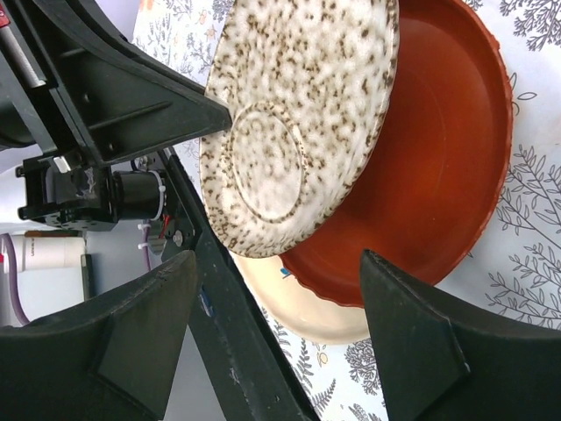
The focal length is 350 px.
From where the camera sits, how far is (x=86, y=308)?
3.34 inches

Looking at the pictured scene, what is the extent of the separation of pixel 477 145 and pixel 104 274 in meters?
0.750

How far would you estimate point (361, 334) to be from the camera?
210 mm

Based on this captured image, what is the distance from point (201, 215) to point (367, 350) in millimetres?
237

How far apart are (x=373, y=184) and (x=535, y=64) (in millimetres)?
89

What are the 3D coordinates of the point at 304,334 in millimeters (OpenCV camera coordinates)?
(17, 85, 244)

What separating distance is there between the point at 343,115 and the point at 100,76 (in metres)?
0.137

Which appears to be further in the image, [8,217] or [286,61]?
[8,217]

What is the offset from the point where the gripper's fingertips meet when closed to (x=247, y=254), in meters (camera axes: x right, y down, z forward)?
(-0.018, 0.005, 0.054)

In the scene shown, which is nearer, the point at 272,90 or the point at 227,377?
the point at 272,90

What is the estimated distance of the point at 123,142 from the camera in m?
0.206

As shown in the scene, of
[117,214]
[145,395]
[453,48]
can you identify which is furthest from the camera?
[117,214]

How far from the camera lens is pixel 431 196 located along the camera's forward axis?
0.554 feet

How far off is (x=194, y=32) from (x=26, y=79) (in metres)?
0.253

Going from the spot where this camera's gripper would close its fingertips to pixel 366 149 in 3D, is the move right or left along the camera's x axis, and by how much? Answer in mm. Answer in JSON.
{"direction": "right", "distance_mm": 34}

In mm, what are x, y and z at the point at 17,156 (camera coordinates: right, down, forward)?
(-280, -62, 363)

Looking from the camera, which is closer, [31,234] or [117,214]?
[117,214]

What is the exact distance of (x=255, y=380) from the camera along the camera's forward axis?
31.8cm

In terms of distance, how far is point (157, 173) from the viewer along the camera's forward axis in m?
0.438

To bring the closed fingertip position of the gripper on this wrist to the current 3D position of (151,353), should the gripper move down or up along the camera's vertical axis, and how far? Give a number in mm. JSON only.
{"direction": "down", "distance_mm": 21}

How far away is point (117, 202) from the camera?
0.396 m

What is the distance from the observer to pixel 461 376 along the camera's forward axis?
66 mm

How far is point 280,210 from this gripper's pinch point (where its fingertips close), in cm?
5.0

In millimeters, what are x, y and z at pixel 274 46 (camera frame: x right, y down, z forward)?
(-3, -81, 166)

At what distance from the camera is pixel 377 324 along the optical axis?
0.123 m

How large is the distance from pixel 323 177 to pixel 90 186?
0.290 metres

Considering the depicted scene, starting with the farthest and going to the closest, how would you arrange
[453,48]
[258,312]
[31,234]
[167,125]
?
[31,234] > [258,312] > [167,125] > [453,48]
